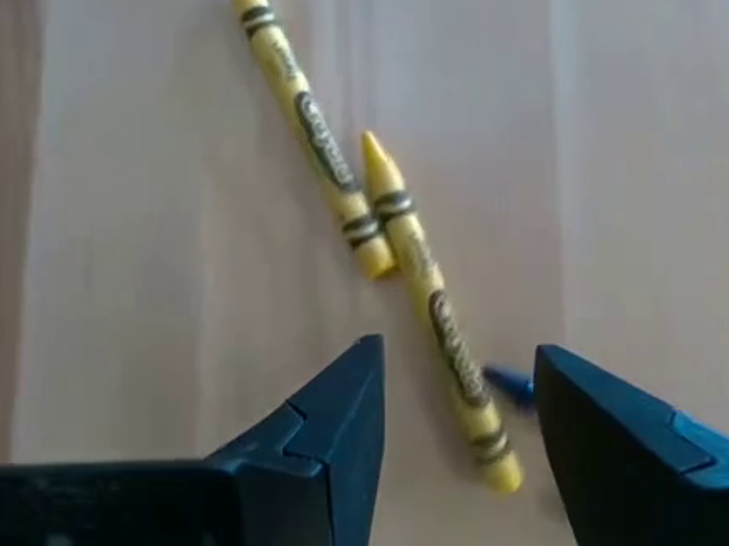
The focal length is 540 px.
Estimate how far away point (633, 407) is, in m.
0.077
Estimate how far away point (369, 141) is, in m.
0.134
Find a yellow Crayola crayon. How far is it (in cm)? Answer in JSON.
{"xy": [392, 203], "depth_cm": 13.2}
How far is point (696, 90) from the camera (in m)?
0.143
